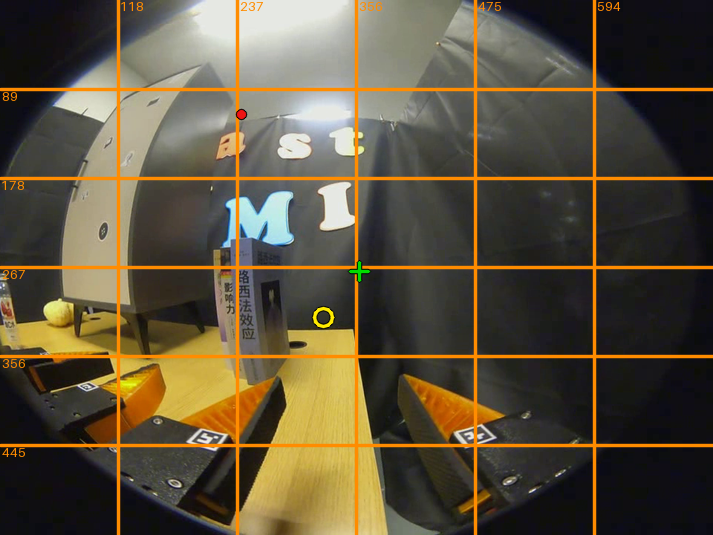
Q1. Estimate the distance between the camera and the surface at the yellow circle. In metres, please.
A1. 0.918 m

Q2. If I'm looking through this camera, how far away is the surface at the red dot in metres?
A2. 1.086 m

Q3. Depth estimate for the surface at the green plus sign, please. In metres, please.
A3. 0.929 m

